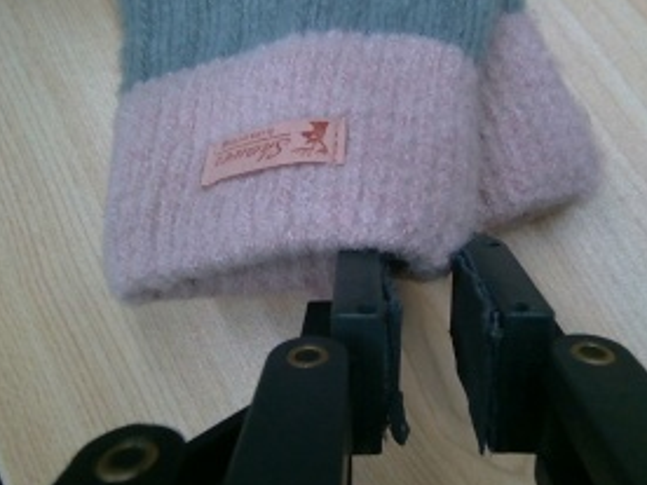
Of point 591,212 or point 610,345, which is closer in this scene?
point 610,345

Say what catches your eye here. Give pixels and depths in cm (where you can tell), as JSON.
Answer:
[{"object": "small orange label", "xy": [273, 148]}, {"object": "pink cuff", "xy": [289, 202], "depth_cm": 10.8}]

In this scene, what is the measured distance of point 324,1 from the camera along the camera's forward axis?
126 mm

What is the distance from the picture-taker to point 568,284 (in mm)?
124

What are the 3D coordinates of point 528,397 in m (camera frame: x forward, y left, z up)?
(0.072, -0.030, -0.023)

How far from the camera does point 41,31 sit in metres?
0.163

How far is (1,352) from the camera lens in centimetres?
14.8

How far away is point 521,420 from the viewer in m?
0.073

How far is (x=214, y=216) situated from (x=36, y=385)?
7.6 centimetres

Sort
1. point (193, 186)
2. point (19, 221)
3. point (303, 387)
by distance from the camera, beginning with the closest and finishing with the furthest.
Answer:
point (303, 387) → point (193, 186) → point (19, 221)

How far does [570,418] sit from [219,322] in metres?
0.097

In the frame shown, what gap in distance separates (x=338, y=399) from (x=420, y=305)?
0.236ft

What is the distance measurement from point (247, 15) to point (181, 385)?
97mm

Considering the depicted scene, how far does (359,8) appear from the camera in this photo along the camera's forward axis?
0.124 meters

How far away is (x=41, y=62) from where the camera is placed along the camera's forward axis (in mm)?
161

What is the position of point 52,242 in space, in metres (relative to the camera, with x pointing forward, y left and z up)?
(0.151, 0.075, 0.000)

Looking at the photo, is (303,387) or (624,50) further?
(624,50)

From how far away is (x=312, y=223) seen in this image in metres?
0.103
